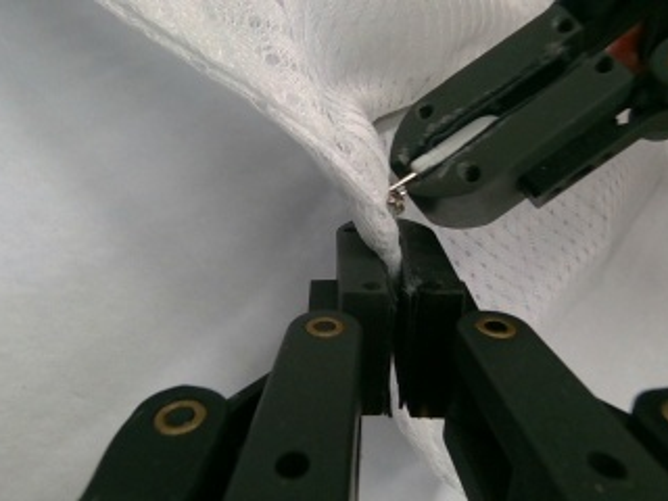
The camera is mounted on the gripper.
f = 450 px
Query: Compute the depth of pixel column 26, row 80 in camera coordinates. [centimetres]
Result: 10.6 cm
Query: how far apart pixel column 462, row 303 and pixel column 28, row 207
[centimetres]
Result: 9.5 cm
Query: quick check: pixel column 462, row 303 or pixel column 28, row 207 closer to cam?
Result: pixel column 462, row 303
Query: So how far away from us is pixel column 236, row 295 in this picture, in centimetres?
Result: 11.7 cm
